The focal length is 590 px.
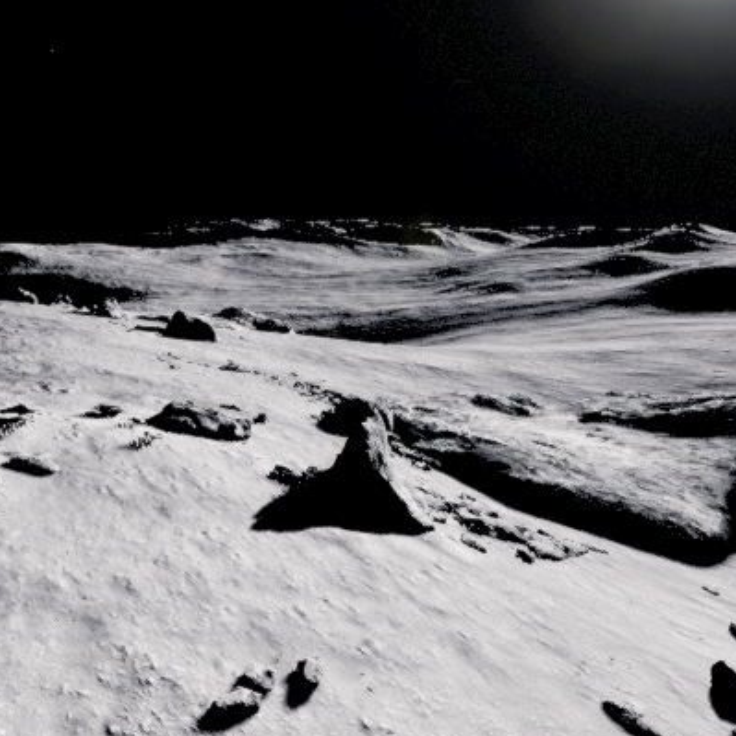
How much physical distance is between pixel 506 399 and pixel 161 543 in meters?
37.3

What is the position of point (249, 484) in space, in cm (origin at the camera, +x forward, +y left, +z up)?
(1648, 331, -322)

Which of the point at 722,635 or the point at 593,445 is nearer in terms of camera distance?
the point at 722,635

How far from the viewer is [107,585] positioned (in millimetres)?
10413

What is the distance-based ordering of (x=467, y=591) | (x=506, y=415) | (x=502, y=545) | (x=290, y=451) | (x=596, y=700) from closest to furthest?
(x=596, y=700) → (x=467, y=591) → (x=502, y=545) → (x=290, y=451) → (x=506, y=415)

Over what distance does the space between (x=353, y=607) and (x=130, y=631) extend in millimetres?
4301

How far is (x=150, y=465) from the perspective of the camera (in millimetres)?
15742

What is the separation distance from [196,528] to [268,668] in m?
4.54

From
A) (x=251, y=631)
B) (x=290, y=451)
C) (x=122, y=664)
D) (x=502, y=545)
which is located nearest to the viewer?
(x=122, y=664)

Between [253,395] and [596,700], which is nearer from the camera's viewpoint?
[596,700]

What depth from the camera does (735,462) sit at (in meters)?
32.1

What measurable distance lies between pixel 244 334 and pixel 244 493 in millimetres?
60393

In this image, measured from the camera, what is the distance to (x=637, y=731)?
10.6m

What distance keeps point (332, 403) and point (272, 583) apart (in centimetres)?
2872

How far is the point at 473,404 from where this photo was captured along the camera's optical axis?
1749 inches

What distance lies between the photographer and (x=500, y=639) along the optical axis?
12330mm

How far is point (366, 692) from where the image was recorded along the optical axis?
975cm

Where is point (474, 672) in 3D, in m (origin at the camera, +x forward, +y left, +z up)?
(11.04, -1.90, -5.46)

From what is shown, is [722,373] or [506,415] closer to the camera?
[506,415]

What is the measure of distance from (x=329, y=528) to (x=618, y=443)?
2641cm

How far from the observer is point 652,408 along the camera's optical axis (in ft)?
141

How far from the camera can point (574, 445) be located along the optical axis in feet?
106

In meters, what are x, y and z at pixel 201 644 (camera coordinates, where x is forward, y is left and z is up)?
(9.71, 2.70, -4.46)
